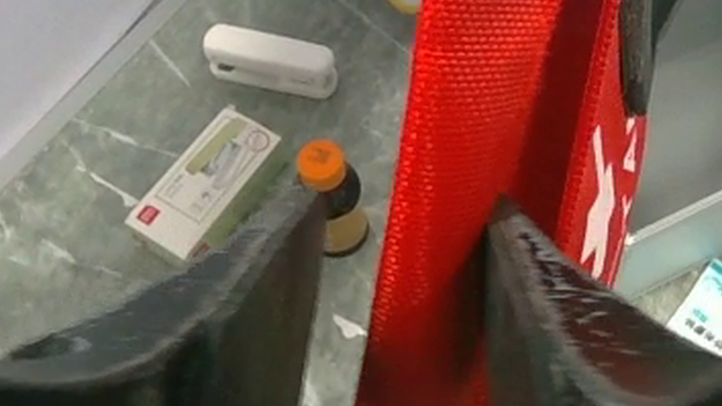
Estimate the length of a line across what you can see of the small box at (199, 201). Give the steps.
Physical size ≈ 11.2 cm
Edges: (155, 251), (264, 130)
Apparent size = √((264 − 155)² + (251 − 130)²) = 163 px
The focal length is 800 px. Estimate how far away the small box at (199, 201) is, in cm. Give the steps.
Distance = focal length × physical size ÷ apparent size = 800 × 11.2 ÷ 163 = 55.0 cm
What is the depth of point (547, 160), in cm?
13.9
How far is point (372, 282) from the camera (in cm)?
55.3
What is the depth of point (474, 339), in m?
0.141
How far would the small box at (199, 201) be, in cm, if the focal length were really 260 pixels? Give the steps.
Distance = focal length × physical size ÷ apparent size = 260 × 11.2 ÷ 163 = 17.9 cm
